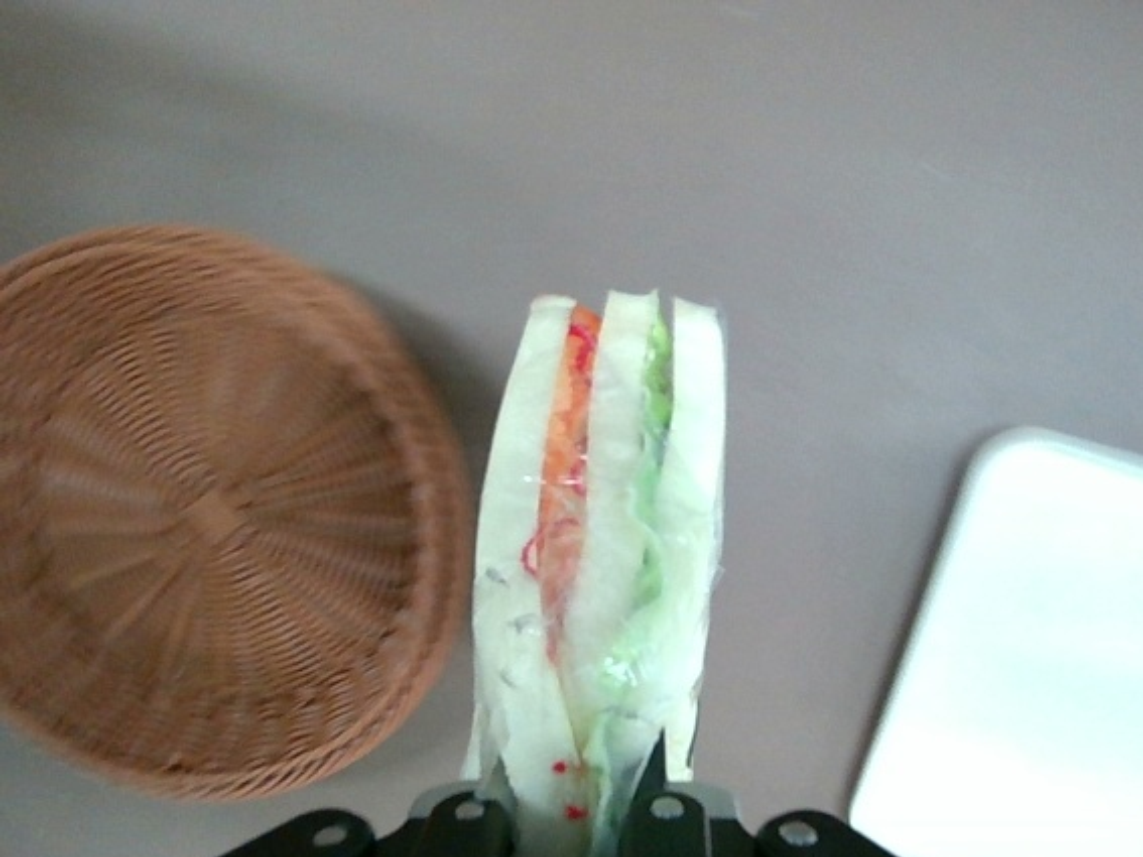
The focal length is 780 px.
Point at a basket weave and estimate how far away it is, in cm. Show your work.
Position in the image: (234, 513)
Edge pixels: (234, 236), (234, 797)
Size in pixels = 797 - 236 = 561 px
Physical size: about 28.4 cm
Distance = focal length * physical size / size in pixels = 780 * 28.4 / 561 = 39.5 cm
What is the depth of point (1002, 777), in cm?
44.7
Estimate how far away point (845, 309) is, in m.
0.410
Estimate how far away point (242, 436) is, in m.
0.418
